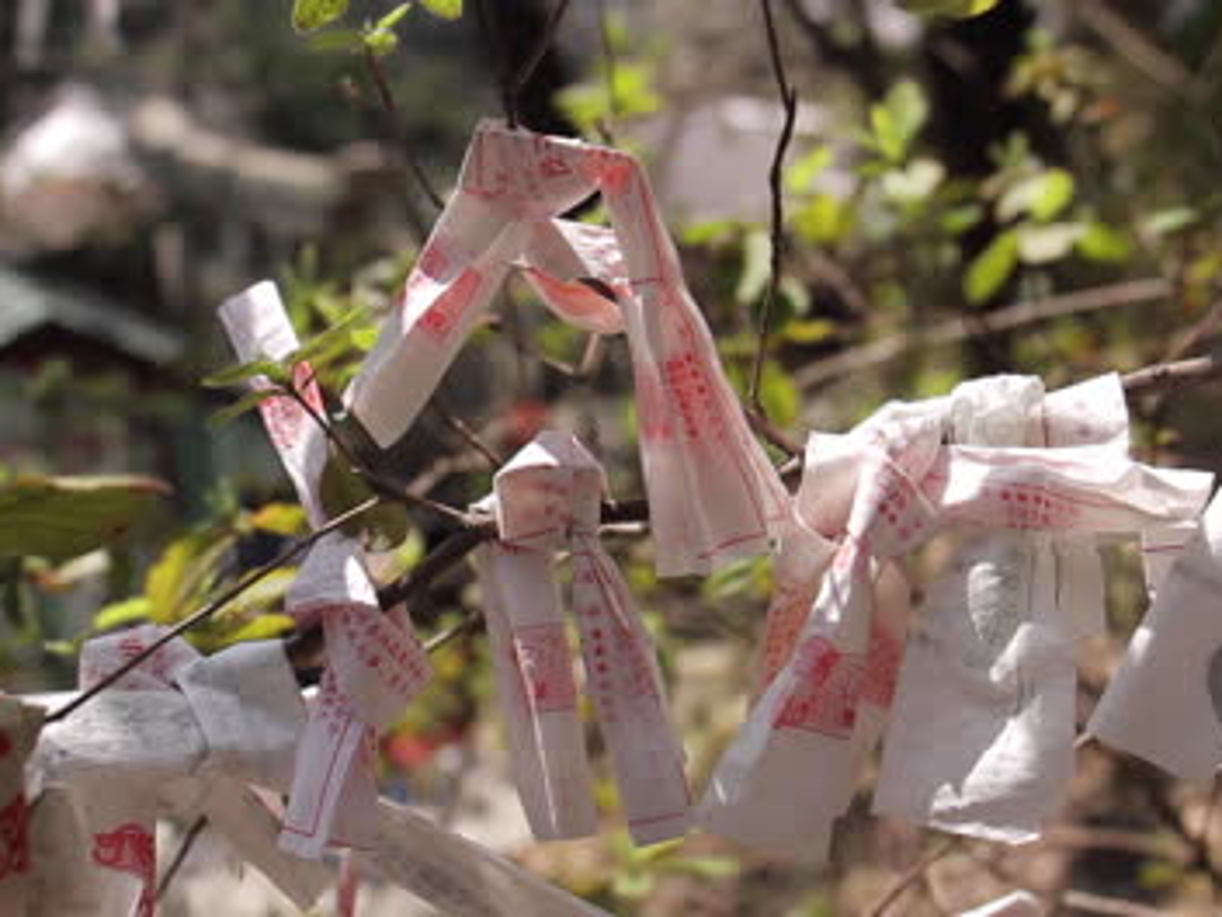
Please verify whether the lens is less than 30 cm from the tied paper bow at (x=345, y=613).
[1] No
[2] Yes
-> [1]
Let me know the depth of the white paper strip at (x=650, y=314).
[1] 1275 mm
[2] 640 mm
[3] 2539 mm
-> [2]
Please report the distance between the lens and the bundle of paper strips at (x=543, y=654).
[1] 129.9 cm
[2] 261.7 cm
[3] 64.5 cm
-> [3]
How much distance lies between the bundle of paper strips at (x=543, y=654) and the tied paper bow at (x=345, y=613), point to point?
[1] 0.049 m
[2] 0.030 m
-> [1]
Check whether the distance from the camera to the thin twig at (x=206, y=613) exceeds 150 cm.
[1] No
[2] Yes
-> [1]
